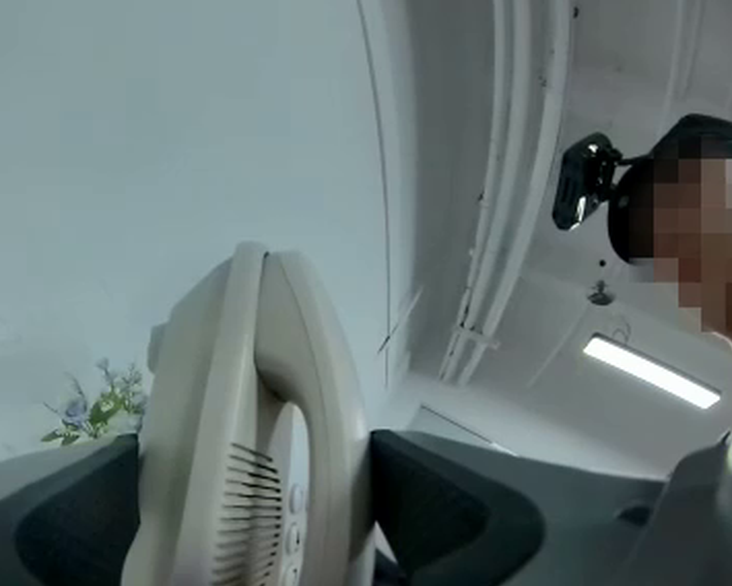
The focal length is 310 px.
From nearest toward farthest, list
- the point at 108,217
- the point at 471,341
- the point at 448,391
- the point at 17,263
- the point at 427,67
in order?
the point at 17,263, the point at 108,217, the point at 427,67, the point at 471,341, the point at 448,391

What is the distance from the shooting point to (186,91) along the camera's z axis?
1.406ft

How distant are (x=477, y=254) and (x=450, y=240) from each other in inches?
24.24

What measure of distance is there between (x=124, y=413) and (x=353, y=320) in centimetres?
118.6

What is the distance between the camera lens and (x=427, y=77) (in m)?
1.424

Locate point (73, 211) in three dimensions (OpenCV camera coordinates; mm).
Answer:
(-430, -126, 321)

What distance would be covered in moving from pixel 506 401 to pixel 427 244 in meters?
1.945

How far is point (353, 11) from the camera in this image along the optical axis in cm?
77.5

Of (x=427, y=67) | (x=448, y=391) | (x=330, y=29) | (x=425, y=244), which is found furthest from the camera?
(x=448, y=391)

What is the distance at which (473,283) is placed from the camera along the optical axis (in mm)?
2274

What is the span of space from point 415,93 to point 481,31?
829 millimetres

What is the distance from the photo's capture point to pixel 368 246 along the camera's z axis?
135.7 cm

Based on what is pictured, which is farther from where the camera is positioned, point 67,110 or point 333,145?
point 333,145

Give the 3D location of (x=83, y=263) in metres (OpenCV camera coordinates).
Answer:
(-0.443, -0.047, 0.360)

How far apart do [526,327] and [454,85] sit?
2010mm

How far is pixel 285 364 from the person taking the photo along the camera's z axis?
81 millimetres

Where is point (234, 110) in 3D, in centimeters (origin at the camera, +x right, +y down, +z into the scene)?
(-24.7, -38.0, 53.8)

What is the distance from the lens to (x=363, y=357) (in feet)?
6.132

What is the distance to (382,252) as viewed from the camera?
1530 millimetres

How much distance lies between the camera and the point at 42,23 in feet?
0.585

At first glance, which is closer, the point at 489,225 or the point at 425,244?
the point at 489,225

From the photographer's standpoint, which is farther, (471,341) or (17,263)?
(471,341)

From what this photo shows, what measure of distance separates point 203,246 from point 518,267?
6.241ft
